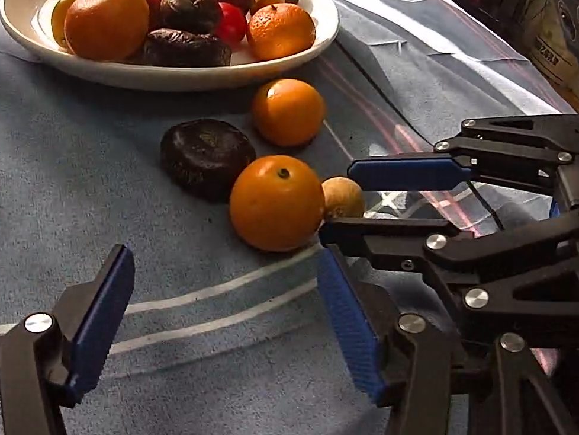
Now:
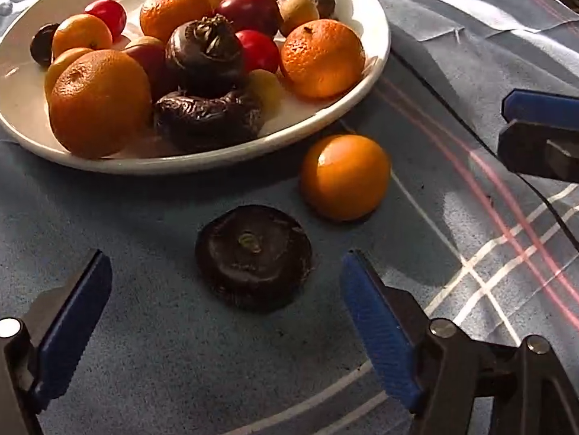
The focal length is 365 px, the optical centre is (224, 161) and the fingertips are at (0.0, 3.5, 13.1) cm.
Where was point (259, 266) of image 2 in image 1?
[213, 155]
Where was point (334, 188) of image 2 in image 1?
[278, 111]
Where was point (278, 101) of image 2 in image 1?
[241, 58]
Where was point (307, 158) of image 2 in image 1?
[258, 93]
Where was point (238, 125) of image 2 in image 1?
[211, 57]
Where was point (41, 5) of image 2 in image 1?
out of view
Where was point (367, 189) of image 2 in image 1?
[304, 120]
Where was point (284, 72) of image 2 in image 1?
[249, 37]
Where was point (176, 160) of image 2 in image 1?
[162, 70]
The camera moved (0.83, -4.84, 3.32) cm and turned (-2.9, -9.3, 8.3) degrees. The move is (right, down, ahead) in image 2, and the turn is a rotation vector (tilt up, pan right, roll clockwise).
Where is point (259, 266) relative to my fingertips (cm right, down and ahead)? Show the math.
In image 1: (213, 155)
Lens distortion: small
With the camera's turn undone = (213, 155) rotated by (2.9, 9.3, -8.3) degrees = (270, 134)
Parallax in y = 134 - 266 = -132 px
Pixels from centre = 134 - 161 = -27 px
Depth = (focal length * move down - pixels from centre * move ahead) / parallax = (365 * (-4.84) - (-27) * 3.32) / (-132) = (-1766.6 - (-89.64)) / (-132) = -1676.96 / (-132) = 12.7 cm
Right of the camera = (x - centre x) * depth / focal length = (259 - 224) * 12.7 / 365 = 1.2 cm
Down from the camera = (y - centre y) * depth / focal length = (266 - 161) * 12.7 / 365 = 3.7 cm
From the fingertips = (right, down, depth) - fingertips = (1.2, 3.7, 12.7) - (0.0, 3.5, 13.1) = (1.2, 0.2, -0.4) cm
If I closed now, would that point be between the fingertips? yes
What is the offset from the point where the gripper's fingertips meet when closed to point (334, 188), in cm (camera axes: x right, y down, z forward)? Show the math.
In image 1: (278, 111)
Lens distortion: small
With the camera's turn undone = (278, 111) rotated by (2.9, 9.3, -8.3) degrees = (331, 78)
Parallax in y = 78 - 188 = -110 px
Pixels from centre = 78 - 161 = -83 px
Depth = (focal length * move down - pixels from centre * move ahead) / parallax = (365 * (-4.84) - (-83) * 3.32) / (-110) = (-1766.6 - (-275.56)) / (-110) = -1491.04 / (-110) = 13.6 cm
Right of the camera = (x - centre x) * depth / focal length = (334 - 224) * 13.6 / 365 = 4.1 cm
Down from the camera = (y - centre y) * depth / focal length = (188 - 161) * 13.6 / 365 = 1.0 cm
From the fingertips = (right, down, depth) - fingertips = (4.1, 1.0, 13.6) - (0.0, 3.5, 13.1) = (4.1, -2.5, 0.5) cm
If I closed now, would that point be between the fingertips? no
